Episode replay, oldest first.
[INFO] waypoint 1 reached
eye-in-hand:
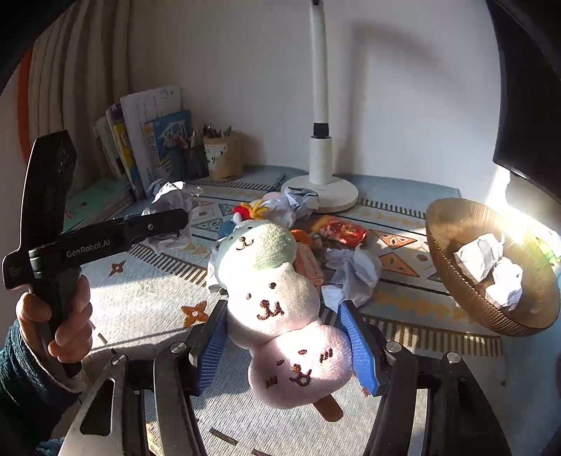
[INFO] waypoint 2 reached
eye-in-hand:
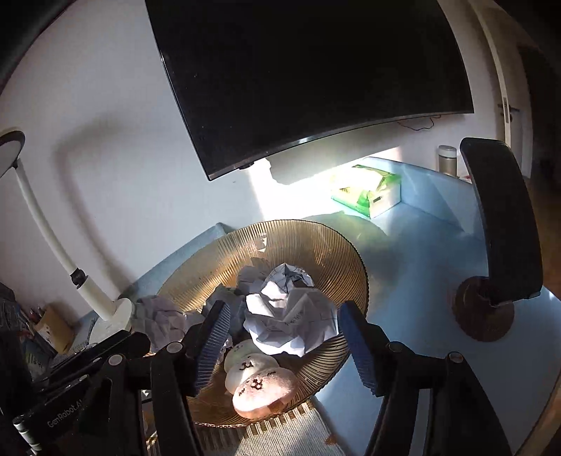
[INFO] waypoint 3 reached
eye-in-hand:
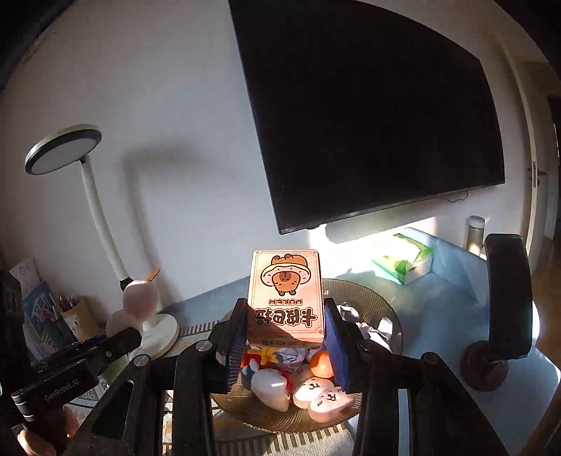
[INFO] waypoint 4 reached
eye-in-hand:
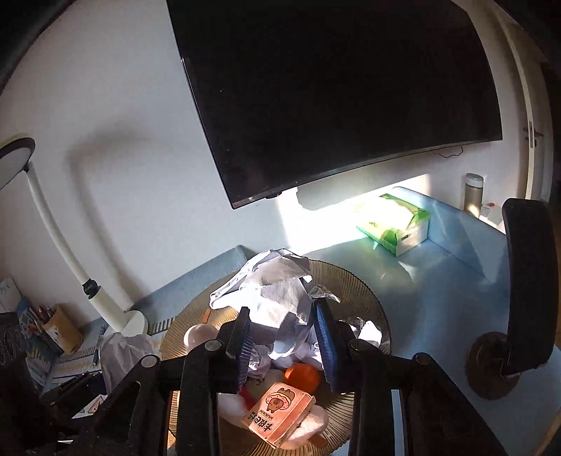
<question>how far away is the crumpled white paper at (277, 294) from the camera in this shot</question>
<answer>About 106 mm</answer>
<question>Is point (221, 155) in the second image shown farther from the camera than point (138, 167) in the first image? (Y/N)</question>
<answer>N</answer>
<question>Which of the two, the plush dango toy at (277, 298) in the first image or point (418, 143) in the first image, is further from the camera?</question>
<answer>Point (418, 143) in the first image</answer>
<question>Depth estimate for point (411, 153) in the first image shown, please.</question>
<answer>About 383 mm</answer>
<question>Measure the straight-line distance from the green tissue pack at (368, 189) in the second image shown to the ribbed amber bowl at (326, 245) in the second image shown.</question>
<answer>About 166 mm</answer>
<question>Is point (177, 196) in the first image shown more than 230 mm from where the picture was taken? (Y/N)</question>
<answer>N</answer>
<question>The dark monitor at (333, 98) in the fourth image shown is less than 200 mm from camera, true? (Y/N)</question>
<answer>N</answer>
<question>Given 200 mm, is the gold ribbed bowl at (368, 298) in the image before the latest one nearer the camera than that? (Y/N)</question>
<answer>N</answer>
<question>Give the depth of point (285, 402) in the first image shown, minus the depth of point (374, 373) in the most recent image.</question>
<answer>21 mm</answer>
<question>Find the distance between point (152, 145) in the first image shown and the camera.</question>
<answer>About 455 mm</answer>
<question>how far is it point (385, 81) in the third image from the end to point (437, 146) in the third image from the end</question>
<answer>About 452 mm</answer>
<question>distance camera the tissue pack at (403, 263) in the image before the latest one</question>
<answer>About 405 mm</answer>
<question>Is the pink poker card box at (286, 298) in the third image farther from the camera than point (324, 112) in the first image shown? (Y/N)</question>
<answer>N</answer>
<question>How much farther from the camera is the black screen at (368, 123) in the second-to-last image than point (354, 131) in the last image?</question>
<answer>53 mm</answer>
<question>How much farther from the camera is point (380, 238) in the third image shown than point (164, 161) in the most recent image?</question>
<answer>188 mm</answer>
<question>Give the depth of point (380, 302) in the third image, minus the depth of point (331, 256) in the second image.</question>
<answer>40 mm</answer>
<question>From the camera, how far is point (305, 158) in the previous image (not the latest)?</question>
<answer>About 342 mm</answer>
